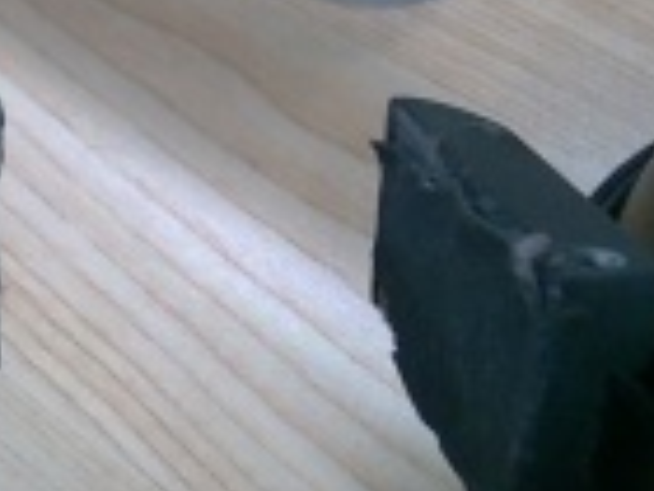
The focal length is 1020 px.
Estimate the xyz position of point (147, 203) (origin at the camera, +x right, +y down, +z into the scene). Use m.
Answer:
(-0.034, -0.008, 0.190)

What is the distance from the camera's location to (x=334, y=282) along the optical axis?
0.597 ft

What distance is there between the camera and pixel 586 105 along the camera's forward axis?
0.186m

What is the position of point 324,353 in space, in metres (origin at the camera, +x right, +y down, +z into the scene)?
(-0.001, 0.018, 0.179)

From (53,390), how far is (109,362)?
0.46 inches

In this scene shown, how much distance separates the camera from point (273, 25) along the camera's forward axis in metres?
0.197

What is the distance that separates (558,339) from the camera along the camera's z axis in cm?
7.5

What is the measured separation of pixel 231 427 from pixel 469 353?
9.7 cm

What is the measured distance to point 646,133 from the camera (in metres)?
0.183

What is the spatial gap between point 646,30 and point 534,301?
127mm

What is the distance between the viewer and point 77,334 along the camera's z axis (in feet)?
0.606

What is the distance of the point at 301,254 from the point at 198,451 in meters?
0.038

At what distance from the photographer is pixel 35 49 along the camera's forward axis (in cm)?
20.3

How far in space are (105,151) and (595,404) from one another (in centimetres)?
13.4

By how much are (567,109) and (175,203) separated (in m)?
0.071

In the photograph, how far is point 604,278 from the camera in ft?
0.243

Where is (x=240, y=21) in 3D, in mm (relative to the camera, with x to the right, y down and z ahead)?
(-17, -44, 199)

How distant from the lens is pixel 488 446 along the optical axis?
84 mm
